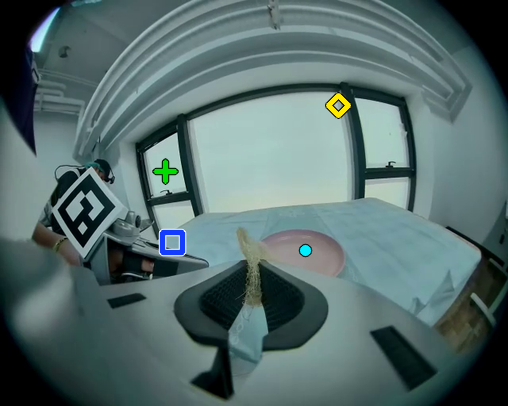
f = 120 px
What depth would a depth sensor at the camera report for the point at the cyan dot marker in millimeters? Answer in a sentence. Looking through the camera, the point at the cyan dot marker is about 345 mm away.
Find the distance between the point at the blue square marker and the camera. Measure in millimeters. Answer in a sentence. Along the camera's viewing axis, the point at the blue square marker is 510 mm out.
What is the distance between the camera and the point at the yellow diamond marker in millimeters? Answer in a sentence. Along the camera's viewing axis, the point at the yellow diamond marker is 816 mm out.
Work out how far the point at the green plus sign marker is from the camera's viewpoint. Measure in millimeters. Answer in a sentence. Relative to the camera, the point at the green plus sign marker sits at a depth of 1295 mm.
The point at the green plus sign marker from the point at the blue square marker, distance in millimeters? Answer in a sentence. From the point at the green plus sign marker to the point at the blue square marker it is 1218 mm.
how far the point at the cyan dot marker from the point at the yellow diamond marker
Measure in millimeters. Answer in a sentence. The direct distance between the point at the cyan dot marker and the point at the yellow diamond marker works out to 1361 mm.
